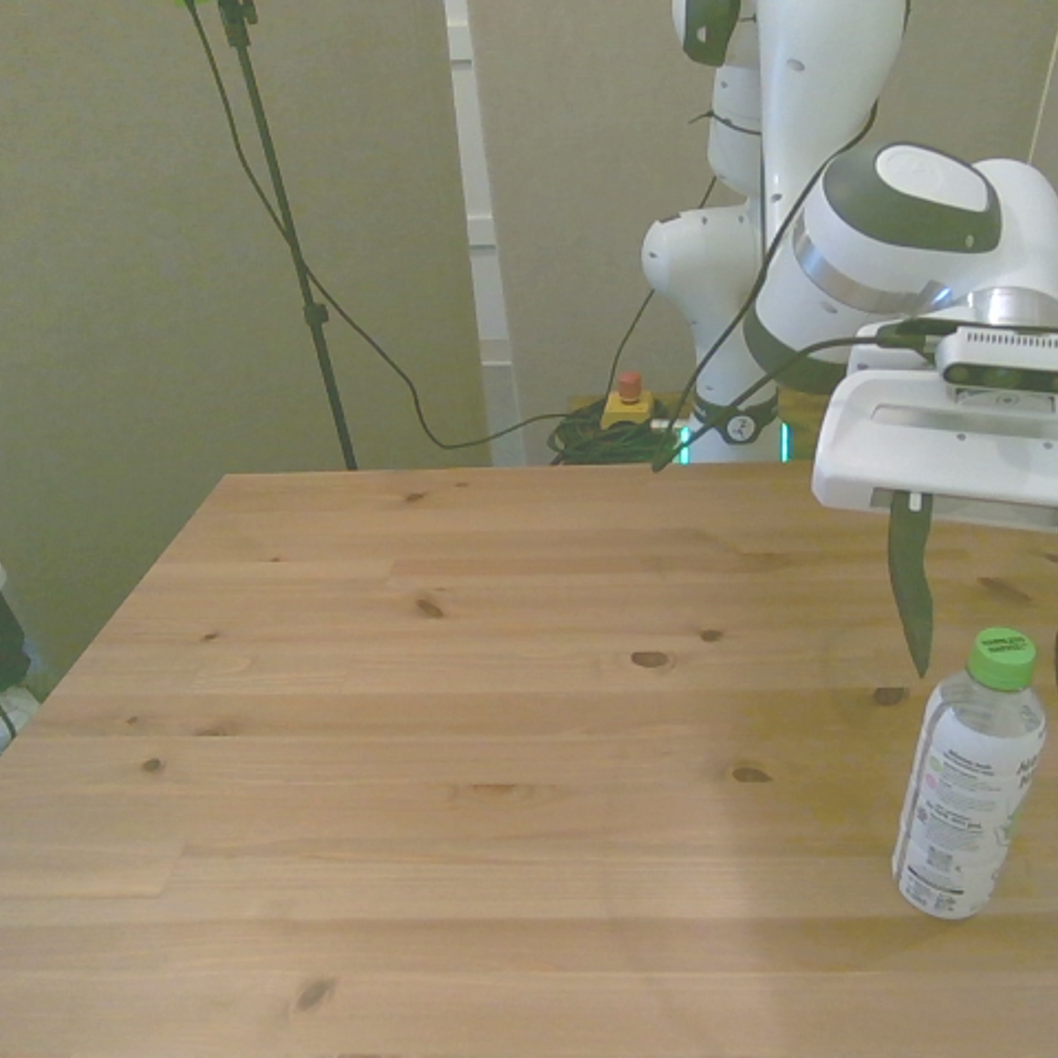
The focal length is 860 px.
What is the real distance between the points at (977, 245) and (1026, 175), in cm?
8.8
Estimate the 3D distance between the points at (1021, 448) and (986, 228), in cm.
13.1
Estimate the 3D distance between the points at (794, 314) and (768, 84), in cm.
20.3
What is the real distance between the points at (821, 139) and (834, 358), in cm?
19.8
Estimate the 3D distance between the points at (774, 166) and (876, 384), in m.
0.253
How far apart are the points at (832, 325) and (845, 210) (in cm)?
7.5
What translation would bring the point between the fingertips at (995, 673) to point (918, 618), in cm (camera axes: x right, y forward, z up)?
-3.5, 0.8, 2.6
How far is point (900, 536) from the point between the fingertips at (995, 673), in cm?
8.2
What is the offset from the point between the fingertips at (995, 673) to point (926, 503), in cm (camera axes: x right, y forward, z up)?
-1.9, 4.0, 8.5
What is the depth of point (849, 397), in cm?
48.9
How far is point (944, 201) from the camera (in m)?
0.485
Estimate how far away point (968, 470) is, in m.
0.459
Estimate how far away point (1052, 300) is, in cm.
48.3
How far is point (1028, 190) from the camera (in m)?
0.525
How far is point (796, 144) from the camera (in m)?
0.648
